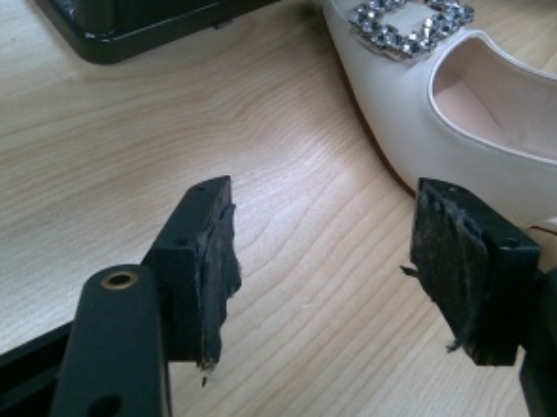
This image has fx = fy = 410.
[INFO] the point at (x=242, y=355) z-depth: 14.5 centimeters
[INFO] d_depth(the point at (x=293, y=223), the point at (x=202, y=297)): 9.4 centimeters
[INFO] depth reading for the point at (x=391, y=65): 18.0 centimeters
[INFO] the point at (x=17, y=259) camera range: 13.7 centimeters
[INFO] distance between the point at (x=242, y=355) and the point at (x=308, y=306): 3.1 centimeters
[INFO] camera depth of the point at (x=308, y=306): 15.9 centimeters
